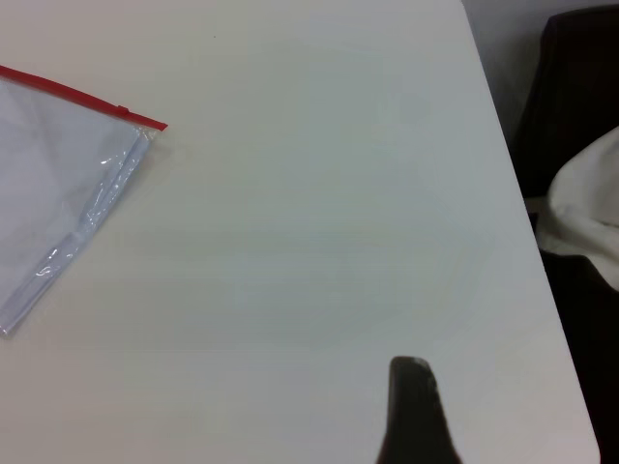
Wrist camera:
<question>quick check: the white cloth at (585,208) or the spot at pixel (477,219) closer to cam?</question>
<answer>Should be the spot at pixel (477,219).</answer>
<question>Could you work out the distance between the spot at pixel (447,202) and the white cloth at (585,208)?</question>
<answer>Best guess: 30.0 cm.</answer>
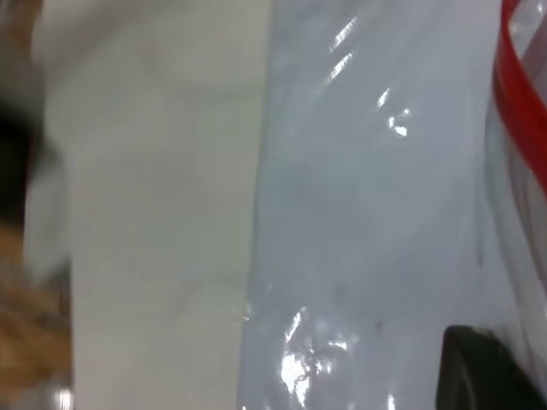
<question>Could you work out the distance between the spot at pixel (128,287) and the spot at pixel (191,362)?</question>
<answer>Best guess: 6.9 cm.</answer>
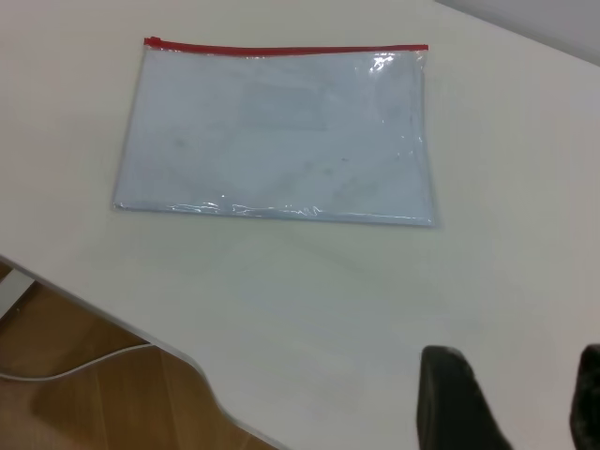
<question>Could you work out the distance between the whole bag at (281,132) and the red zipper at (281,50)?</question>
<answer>Best guess: 12.7 cm.</answer>
